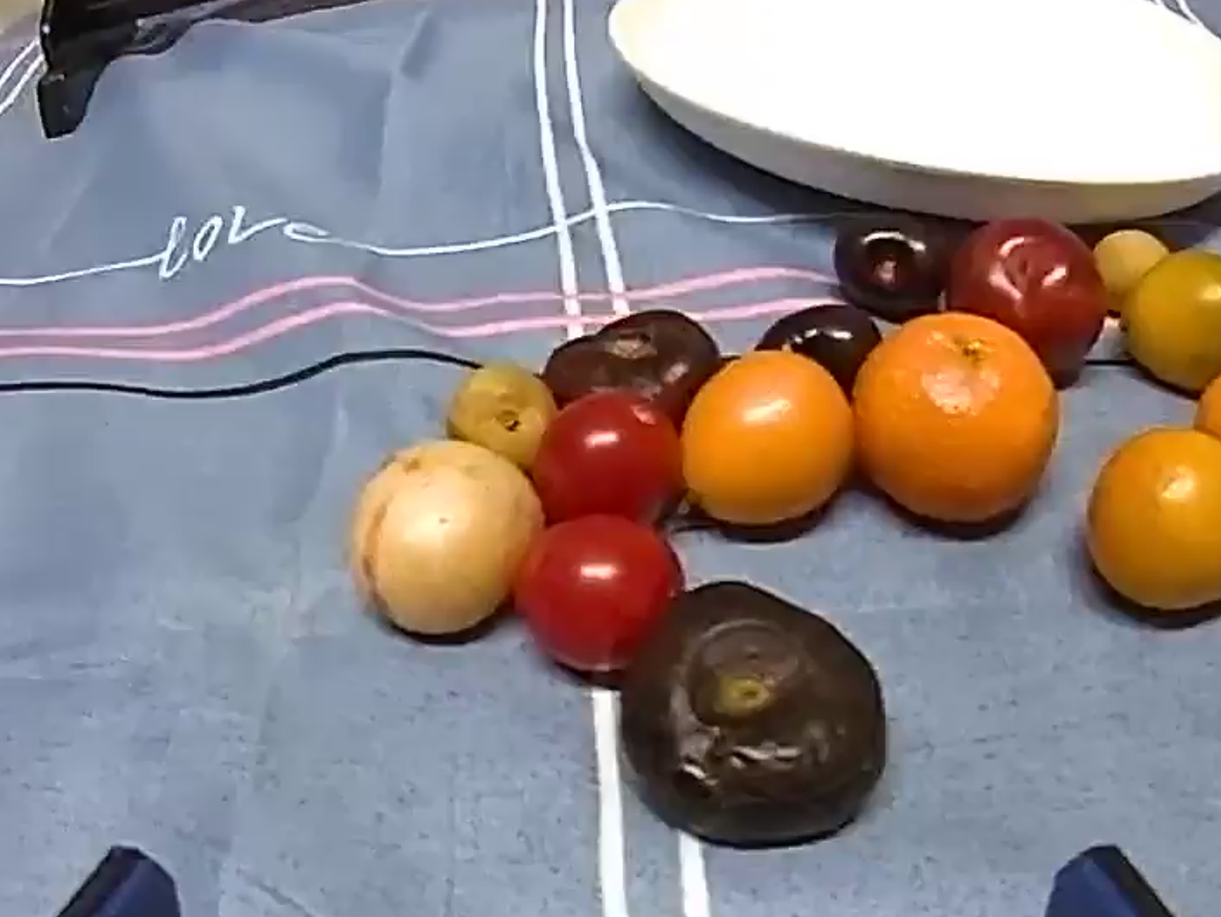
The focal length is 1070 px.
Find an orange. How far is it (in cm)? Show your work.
Position in the image: (955, 416)
Opposite edges: (956, 312), (956, 528)
Size in the image = 528 - 312 = 216 px
Real size: about 4.6 cm
Depth = focal length * real size / size in the image = 1070 * 4.6 / 216 = 22.8 cm
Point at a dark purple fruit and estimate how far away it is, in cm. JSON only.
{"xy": [751, 710], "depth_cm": 17.4}
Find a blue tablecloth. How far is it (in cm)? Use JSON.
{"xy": [262, 834], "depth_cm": 18.2}
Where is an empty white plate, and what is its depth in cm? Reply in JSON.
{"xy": [939, 76], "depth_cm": 38.4}
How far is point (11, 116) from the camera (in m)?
0.443
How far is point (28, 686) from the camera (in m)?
0.209
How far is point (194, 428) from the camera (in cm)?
26.5
